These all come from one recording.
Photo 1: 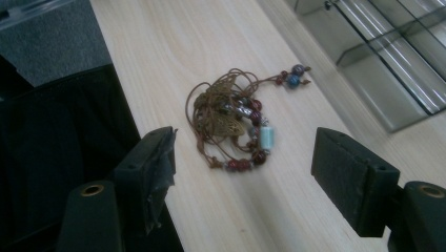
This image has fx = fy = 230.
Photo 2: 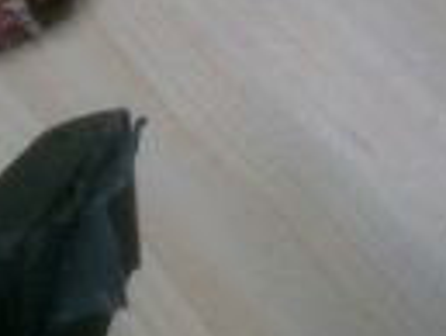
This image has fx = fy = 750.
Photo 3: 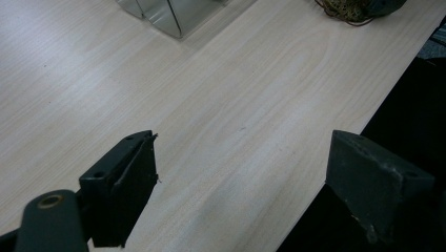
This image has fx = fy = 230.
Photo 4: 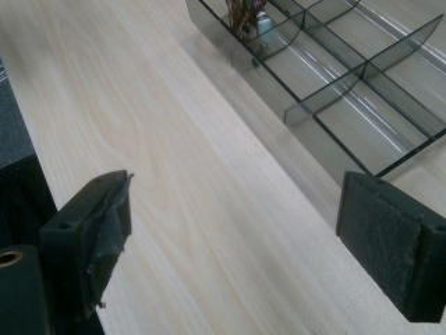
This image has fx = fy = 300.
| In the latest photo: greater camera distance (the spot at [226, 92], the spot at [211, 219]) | the spot at [226, 92] |
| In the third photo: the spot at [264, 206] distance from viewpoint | 12.4 cm |
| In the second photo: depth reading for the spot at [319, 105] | 15.0 cm |
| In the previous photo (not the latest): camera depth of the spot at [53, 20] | 27.4 cm |
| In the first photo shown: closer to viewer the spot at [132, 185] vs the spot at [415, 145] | the spot at [132, 185] |
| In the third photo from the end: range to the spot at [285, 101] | 15.2 cm |
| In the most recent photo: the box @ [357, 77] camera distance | 19.6 cm |
